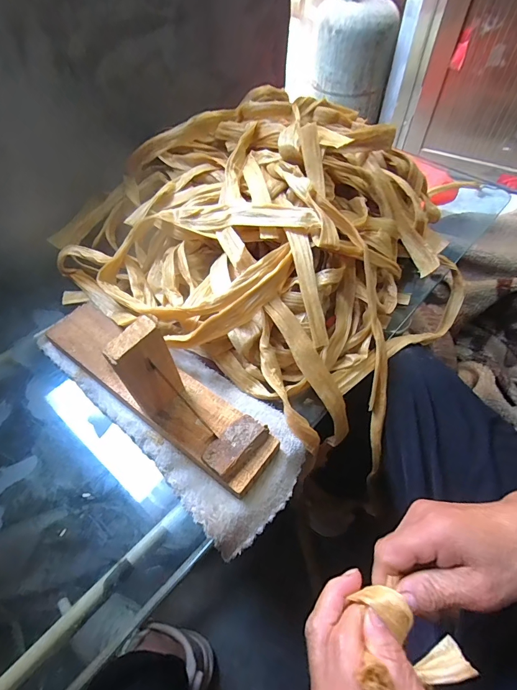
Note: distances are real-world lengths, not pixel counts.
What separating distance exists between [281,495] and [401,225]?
33.2cm

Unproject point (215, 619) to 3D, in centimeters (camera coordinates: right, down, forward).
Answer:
(-7.3, 46.5, 62.8)

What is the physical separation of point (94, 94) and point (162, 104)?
4.22 inches

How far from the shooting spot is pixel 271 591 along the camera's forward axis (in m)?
0.670

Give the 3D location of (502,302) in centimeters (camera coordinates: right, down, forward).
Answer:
(45.2, -7.9, 68.7)

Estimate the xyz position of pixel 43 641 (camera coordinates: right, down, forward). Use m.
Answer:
(-0.195, 0.269, 0.336)

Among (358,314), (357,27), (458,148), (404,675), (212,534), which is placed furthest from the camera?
(458,148)

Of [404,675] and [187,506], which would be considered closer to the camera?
[404,675]

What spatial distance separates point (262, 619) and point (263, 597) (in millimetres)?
31

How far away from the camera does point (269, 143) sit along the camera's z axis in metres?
0.478

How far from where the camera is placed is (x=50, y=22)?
0.442m

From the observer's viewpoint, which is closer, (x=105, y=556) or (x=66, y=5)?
(x=66, y=5)

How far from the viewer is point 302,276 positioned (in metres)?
0.366

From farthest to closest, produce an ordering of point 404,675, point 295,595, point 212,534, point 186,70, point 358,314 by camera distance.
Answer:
point 295,595 → point 186,70 → point 358,314 → point 212,534 → point 404,675

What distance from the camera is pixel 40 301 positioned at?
0.468 meters

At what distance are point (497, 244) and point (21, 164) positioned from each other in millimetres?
873

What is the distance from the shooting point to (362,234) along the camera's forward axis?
1.419ft

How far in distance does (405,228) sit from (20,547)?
29.16 inches

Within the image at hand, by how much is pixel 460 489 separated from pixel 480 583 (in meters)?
0.144

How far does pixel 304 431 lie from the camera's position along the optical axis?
13.68 inches

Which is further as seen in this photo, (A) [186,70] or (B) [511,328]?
(B) [511,328]

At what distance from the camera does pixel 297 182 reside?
39.2 centimetres

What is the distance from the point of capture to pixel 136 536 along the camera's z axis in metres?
0.649
